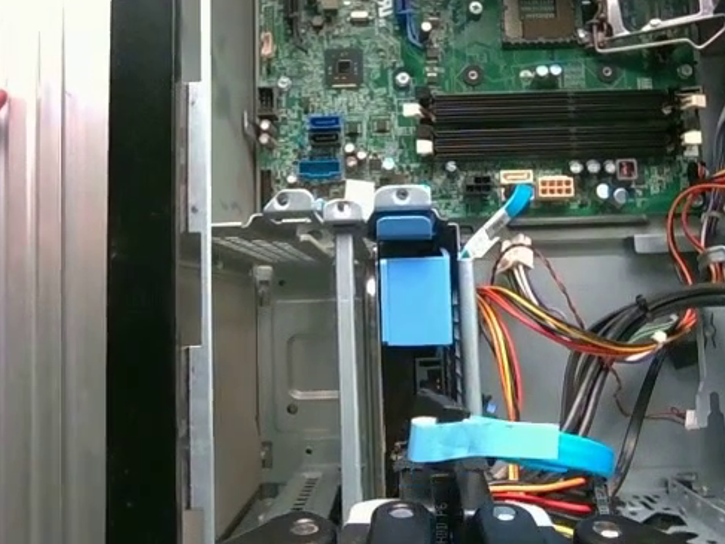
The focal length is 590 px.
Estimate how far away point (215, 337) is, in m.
0.25
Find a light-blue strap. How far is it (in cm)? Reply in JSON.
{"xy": [441, 446], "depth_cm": 14.2}
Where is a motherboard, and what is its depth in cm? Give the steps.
Pixel: (432, 30)
Edges: (259, 54), (694, 54)
Apparent span = 694 - 259 = 435 px
Actual span ≈ 24.5 cm
Depth = focal length × actual span / apparent span = 590 × 24.5 / 435 = 33.2 cm
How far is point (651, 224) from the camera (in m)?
0.33
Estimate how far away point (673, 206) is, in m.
0.31
